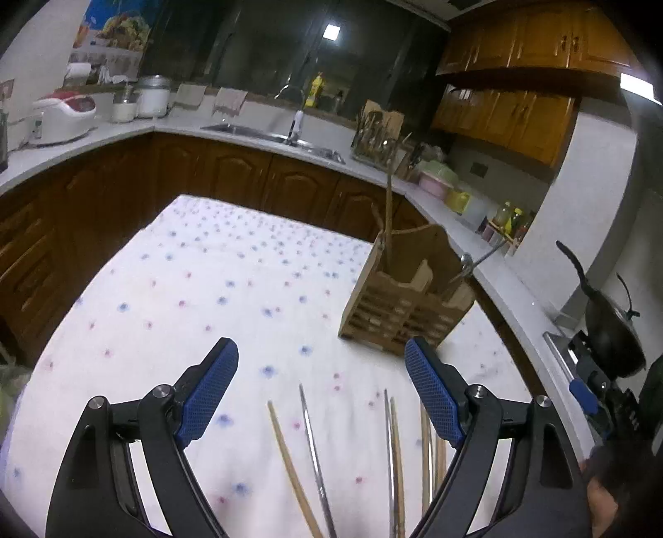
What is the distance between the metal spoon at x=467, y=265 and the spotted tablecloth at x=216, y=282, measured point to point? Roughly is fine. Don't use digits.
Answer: three hundred seventy millimetres
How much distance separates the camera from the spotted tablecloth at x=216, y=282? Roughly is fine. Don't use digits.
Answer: three hundred fifty-six millimetres
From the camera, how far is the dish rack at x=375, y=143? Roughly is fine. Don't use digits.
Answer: one thousand four hundred thirty-one millimetres
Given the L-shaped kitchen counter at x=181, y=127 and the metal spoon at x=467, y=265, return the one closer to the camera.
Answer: the metal spoon
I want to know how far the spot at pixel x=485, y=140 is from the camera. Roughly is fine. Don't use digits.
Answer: one thousand four millimetres
